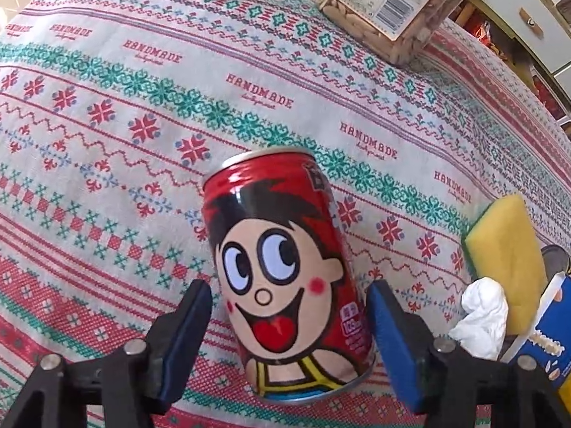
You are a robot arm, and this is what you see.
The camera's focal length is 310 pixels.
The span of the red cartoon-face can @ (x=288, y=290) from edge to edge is 1.7 inches.
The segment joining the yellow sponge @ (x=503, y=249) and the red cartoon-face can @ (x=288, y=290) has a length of 5.9 inches.
